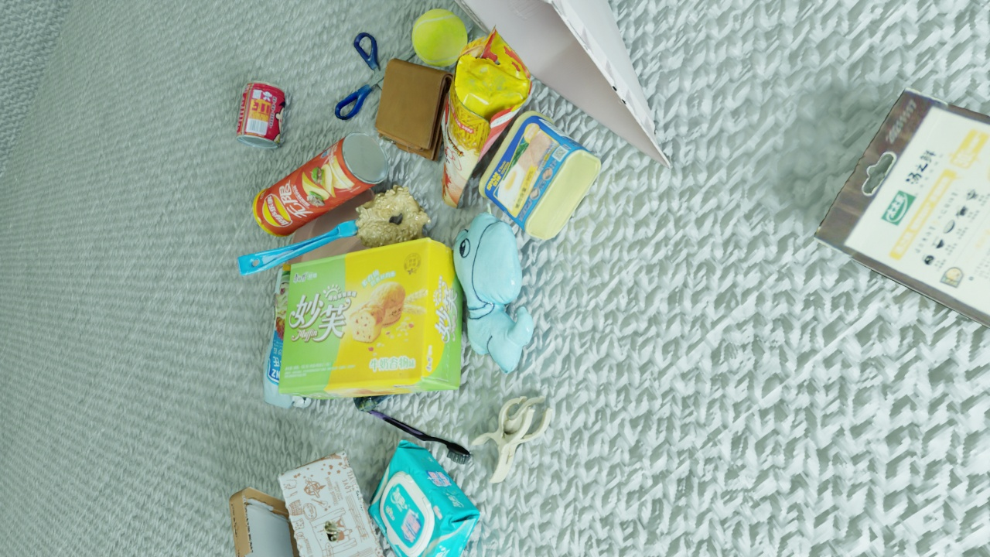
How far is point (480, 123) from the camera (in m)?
0.70
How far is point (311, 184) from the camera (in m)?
0.89
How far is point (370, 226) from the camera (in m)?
0.84
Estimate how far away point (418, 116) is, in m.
0.86
